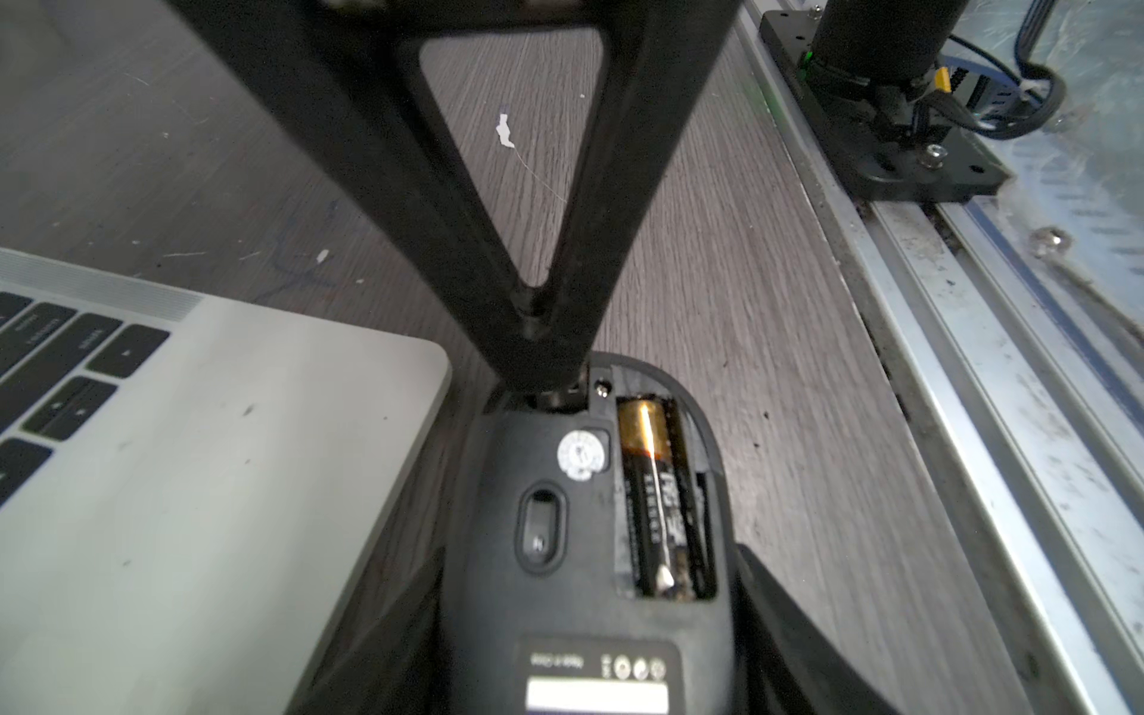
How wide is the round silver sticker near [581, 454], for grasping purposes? Best guess: 0.4 inches.
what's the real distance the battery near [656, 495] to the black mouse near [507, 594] It comes to 1.3 inches.
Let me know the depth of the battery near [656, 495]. About 3.1 inches from the camera.
